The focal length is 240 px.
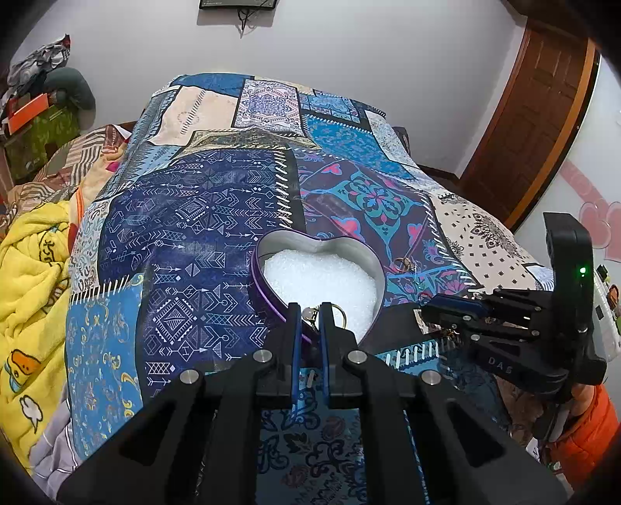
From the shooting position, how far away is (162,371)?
114mm

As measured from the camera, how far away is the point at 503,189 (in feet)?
4.666

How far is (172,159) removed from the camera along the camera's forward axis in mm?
269

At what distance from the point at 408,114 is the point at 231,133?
1.563m

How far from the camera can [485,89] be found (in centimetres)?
125.5

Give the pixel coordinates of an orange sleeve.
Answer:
(582, 431)

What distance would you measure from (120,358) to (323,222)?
0.220m

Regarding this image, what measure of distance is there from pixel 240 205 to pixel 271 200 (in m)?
0.034

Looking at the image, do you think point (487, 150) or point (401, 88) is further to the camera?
point (487, 150)

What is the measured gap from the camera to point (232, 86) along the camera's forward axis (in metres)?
0.543

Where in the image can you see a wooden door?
[532, 117]

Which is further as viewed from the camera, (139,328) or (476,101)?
(476,101)

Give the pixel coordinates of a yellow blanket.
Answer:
(31, 280)

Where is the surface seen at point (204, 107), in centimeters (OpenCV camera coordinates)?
(-26.3, -35.2, 46.4)

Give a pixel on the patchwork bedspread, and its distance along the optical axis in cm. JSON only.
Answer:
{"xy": [202, 218], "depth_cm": 19.9}

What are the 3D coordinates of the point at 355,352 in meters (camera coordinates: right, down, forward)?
(0.016, 0.037, 0.079)

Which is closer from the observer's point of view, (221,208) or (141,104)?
(221,208)

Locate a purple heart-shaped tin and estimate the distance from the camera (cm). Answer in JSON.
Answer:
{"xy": [259, 288], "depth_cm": 14.3}

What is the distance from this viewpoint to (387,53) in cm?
106.3

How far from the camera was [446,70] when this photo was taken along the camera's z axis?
114.7 centimetres

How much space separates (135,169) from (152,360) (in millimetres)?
274

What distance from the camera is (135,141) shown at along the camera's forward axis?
0.351 metres

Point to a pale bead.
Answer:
[337,313]
